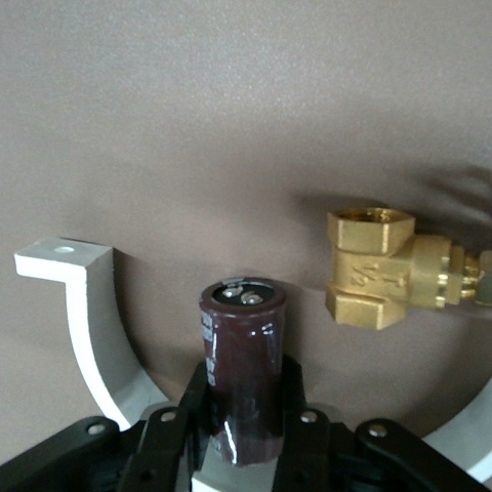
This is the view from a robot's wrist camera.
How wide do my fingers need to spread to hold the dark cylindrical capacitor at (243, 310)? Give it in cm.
2.5 cm or so.
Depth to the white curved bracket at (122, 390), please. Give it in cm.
About 15.1 cm from the camera.
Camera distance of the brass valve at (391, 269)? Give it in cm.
I'd estimate 11.6 cm.
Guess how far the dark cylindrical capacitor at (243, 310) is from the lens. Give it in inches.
Its depth is about 5.0 in.
